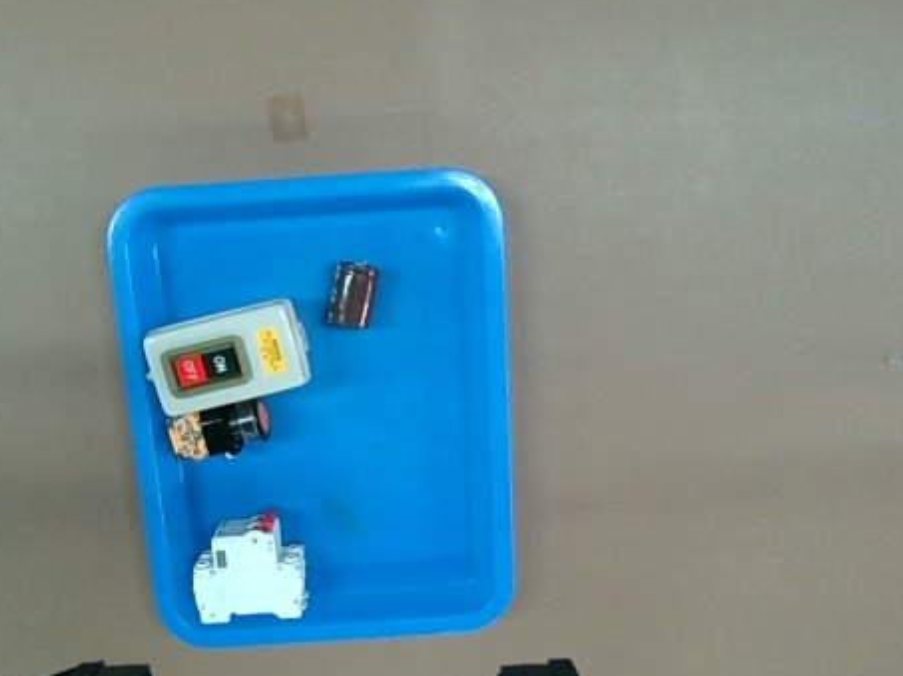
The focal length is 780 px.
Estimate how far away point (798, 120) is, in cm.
52.6
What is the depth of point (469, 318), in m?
0.55
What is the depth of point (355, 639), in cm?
60.8
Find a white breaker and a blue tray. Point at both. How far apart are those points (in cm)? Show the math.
White breaker: pixel (246, 573), depth ≈ 55.3 cm
Blue tray: pixel (383, 461), depth ≈ 57.4 cm
Gap in the image plane ≈ 12.6 cm
Depth gap = 57.4 − 55.3 = 2.1 cm
Total distance = √(gap in the image plane² + depth gap²) = √(12.6² + 2.1²) = 12.8 cm
